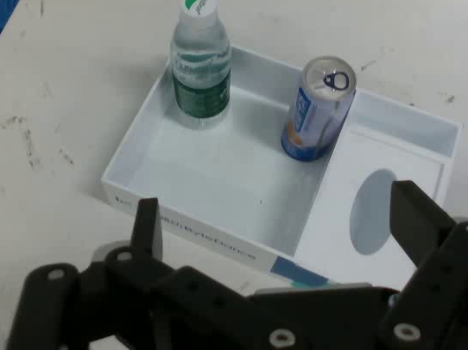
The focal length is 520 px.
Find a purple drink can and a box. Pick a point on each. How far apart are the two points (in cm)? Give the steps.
Purple drink can: at (317, 112), depth ≈ 48.0 cm
Box: at (210, 234), depth ≈ 50.0 cm
Gap across the image ≈ 15.2 cm
Depth gap = 50.0 − 48.0 = 2.0 cm
Distance = √(gap across the image² + depth gap²) = √(15.2² + 2.0²) = 15.3 cm
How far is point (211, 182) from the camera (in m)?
0.568
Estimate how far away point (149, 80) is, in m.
0.632
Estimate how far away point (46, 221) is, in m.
0.557
